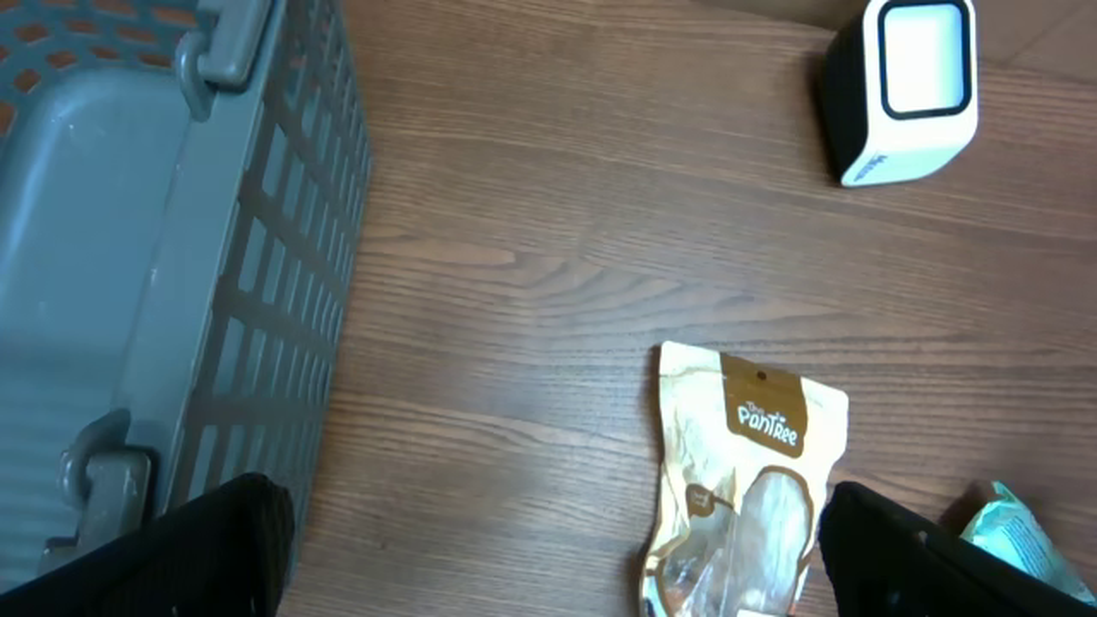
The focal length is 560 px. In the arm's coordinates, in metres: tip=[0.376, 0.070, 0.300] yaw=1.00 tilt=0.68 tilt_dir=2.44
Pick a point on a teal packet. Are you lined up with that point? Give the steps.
Teal packet: pixel (1003, 530)
Going straight down, the gripper lands at: (504, 452)
Offset right in the picture: about 0.346 m
Offset up in the picture: about -0.052 m
Picture right, in the arm's axes = (cos(yaw), sin(yaw)) = (cos(1.00), sin(1.00)) = (0.540, 0.841)
Picture up, in the arm's axes = (-sin(yaw), cos(yaw)) = (-0.841, 0.540)
Move = offset right * picture right + offset up * picture up = 0.346 * (0.540, 0.841) + (-0.052) * (-0.841, 0.540) = (0.231, 0.263) m
New position = tip + move = (0.376, 0.070) + (0.231, 0.263) = (0.607, 0.333) m
Distance to move = sqrt(0.231^2 + 0.263^2) = 0.350 m
Lined up (within 0.02 m)? 0.350 >= 0.02, so no
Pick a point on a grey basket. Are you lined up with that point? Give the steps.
Grey basket: pixel (189, 352)
Going straight down, the gripper lands at: (504, 452)
Offset right in the picture: about -0.090 m
Offset up in the picture: about 0.033 m
Picture right, in the arm's axes = (cos(yaw), sin(yaw)) = (cos(1.00), sin(1.00)) = (0.540, 0.841)
Picture up, in the arm's axes = (-sin(yaw), cos(yaw)) = (-0.841, 0.540)
Move = offset right * picture right + offset up * picture up = -0.090 * (0.540, 0.841) + 0.033 * (-0.841, 0.540) = (-0.076, -0.058) m
New position = tip + move = (0.376, 0.070) + (-0.076, -0.058) = (0.300, 0.012) m
Distance to move = sqrt((-0.076)^2 + (-0.058)^2) = 0.096 m
Lined up (within 0.02 m)? 0.096 >= 0.02, so no
